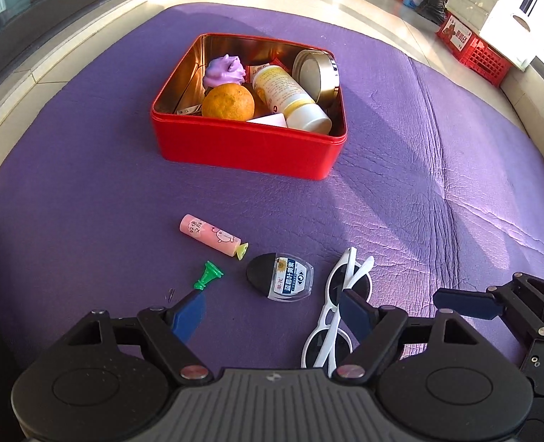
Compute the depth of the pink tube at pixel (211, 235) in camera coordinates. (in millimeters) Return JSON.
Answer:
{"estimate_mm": 214}
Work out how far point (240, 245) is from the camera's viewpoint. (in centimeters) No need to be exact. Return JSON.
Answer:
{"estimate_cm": 22}
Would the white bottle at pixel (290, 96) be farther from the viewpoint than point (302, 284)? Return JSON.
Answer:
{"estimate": true}
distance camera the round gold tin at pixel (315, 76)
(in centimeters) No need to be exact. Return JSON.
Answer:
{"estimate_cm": 26}
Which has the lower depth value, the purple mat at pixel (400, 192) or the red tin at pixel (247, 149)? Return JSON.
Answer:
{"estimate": "red tin"}
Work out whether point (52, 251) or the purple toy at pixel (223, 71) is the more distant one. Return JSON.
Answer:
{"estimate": "purple toy at pixel (223, 71)"}
